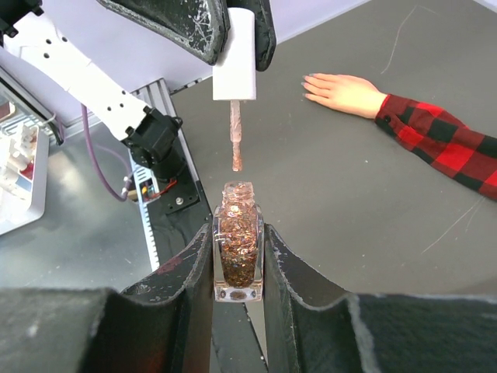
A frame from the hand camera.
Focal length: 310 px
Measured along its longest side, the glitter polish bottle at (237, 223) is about 52 millimeters.
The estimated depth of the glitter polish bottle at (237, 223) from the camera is 120 millimeters.
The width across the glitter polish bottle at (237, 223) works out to 20 millimeters.
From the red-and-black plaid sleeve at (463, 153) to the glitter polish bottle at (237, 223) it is 487 millimeters.
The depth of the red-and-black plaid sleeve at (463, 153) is 465 millimeters.
